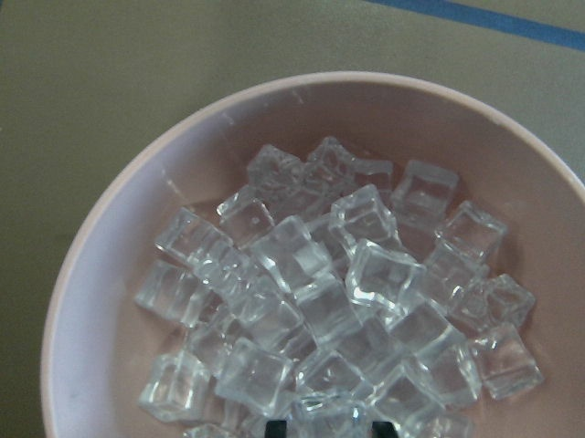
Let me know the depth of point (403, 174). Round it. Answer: 19 centimetres
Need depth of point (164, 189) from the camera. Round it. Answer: 16 centimetres
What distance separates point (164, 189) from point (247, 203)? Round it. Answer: 4 centimetres
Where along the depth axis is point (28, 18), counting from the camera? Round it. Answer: 24 centimetres
